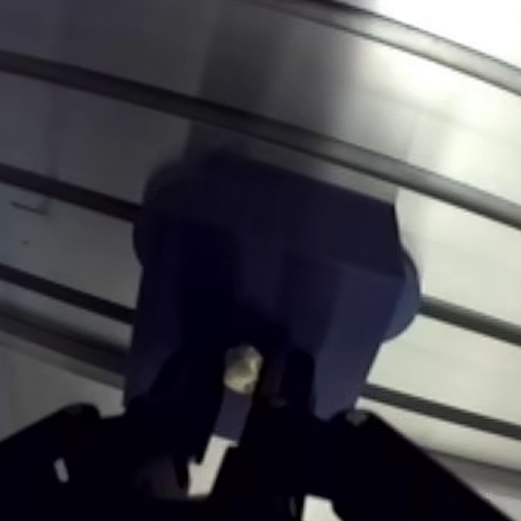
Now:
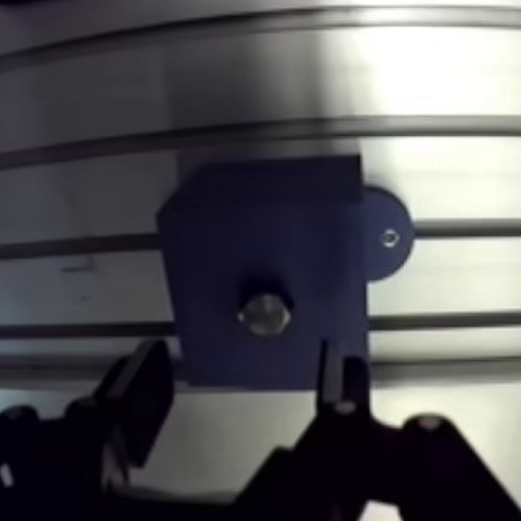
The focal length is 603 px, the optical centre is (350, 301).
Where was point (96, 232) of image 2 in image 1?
[66, 176]
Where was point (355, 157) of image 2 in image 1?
[389, 207]
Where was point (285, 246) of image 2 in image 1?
[296, 298]
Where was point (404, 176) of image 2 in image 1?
[429, 244]
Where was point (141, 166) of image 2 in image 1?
[145, 124]
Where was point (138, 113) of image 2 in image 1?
[165, 63]
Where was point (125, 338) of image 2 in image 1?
[61, 302]
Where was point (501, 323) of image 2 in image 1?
[462, 421]
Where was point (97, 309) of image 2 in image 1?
[38, 259]
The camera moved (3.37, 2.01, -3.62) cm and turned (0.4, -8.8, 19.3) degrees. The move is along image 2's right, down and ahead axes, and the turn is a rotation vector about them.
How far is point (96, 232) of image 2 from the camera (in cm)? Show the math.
Match in image 1: (66, 176)
Lens distortion: too large to triangulate
Estimated depth ≈ 28.0 cm
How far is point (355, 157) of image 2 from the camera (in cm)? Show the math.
Match in image 1: (389, 207)
Lens distortion: small
Without the rotation = (389, 207) rotated by (-0.4, 8.8, -19.3) degrees = (448, 186)
Disparity in x = 448 - 355 = 93 px
Pixels from centre = 448 - 350 = 98 px
Depth = (focal length × move right - pixels from centre × move ahead) / disparity = (603 × 3.37 - 98 × (-3.62)) / 93 = (2032.11 - (-354.76)) / 93 = 2386.87 / 93 = 25.7 cm
